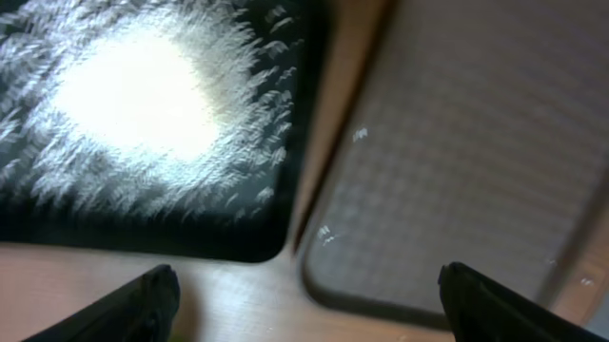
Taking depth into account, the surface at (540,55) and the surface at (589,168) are 14 cm apart.
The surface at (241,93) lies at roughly 22 cm from the camera.
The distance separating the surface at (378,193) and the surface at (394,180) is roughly 2 cm.
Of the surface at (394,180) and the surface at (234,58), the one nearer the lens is the surface at (234,58).
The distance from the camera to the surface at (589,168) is 31 cm.
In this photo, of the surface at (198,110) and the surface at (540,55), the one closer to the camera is the surface at (198,110).
